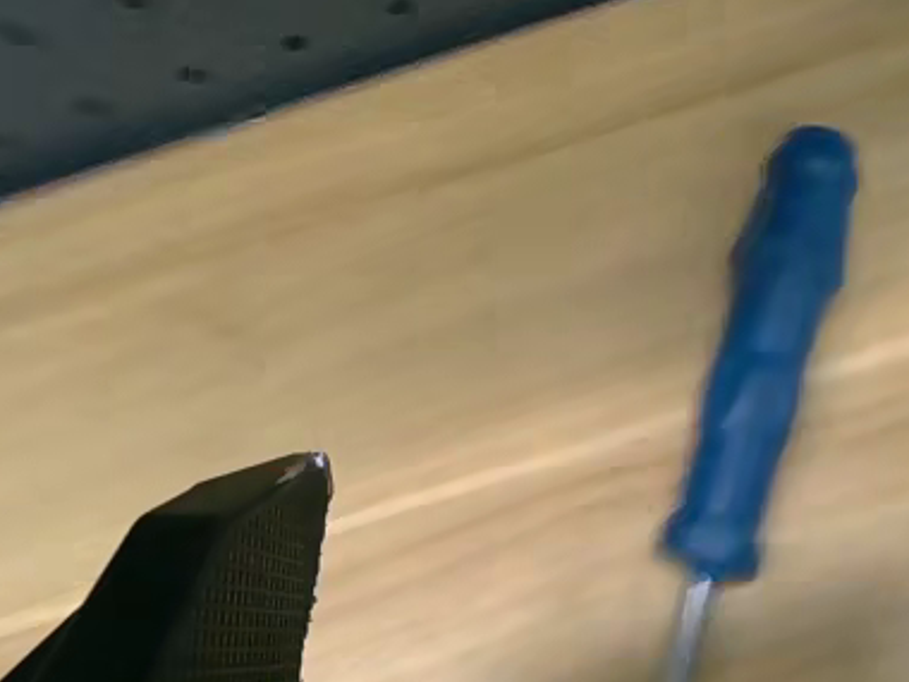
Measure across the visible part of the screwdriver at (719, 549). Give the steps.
Real span: about 1.8 cm
Opposite edges: (661, 534), (758, 559)
Span in the image = sqrt((758 - 661)^2 + (559 - 534)^2) = 100 px
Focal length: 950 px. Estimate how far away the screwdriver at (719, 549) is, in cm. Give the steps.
Depth = focal length * real span / span in the image = 950 * 1.8 / 100 = 17.1 cm
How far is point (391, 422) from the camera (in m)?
0.190
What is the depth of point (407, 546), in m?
0.181
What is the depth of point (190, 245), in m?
0.210
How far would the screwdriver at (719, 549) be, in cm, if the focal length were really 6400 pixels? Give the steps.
Depth = focal length * real span / span in the image = 6400 * 1.8 / 100 = 115.2 cm
